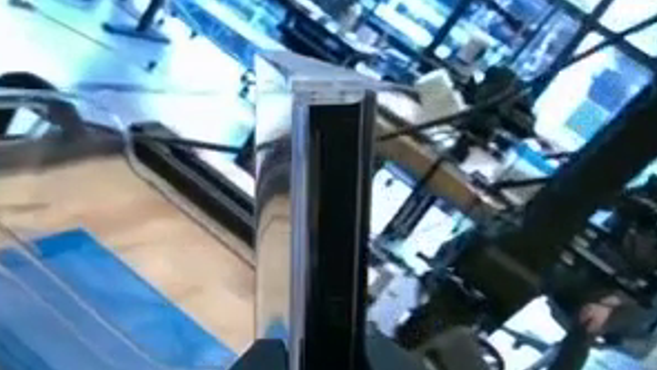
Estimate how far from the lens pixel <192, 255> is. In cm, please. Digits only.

67

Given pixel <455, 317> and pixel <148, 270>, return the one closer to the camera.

pixel <148, 270>

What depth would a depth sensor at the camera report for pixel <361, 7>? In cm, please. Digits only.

426

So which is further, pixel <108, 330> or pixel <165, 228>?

pixel <165, 228>

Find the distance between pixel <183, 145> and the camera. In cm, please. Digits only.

84

